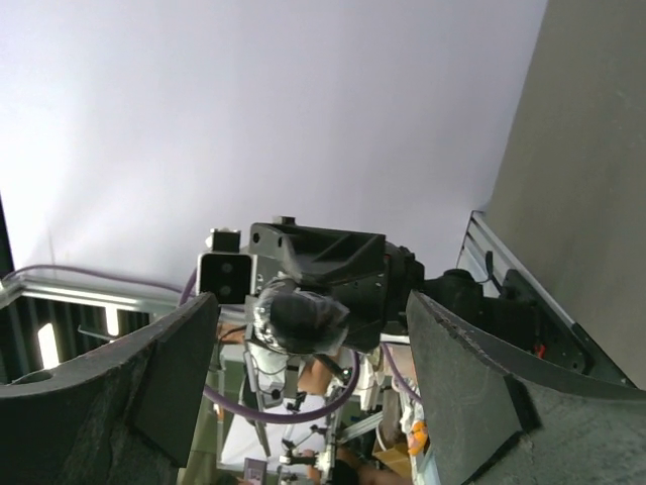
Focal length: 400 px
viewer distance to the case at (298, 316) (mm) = 153
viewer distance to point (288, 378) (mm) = 921
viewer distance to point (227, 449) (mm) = 3577
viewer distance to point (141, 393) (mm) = 84
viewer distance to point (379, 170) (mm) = 712
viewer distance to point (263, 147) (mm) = 704
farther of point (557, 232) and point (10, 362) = point (10, 362)
